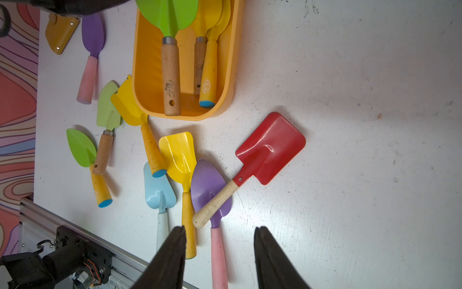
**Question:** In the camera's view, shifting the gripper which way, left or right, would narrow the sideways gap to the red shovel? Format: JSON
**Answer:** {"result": "right"}

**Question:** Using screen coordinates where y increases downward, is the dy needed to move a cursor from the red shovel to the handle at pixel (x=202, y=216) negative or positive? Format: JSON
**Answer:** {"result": "positive"}

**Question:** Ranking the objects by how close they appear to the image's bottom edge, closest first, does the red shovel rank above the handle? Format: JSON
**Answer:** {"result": "no"}

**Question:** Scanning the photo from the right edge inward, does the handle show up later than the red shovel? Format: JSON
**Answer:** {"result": "yes"}

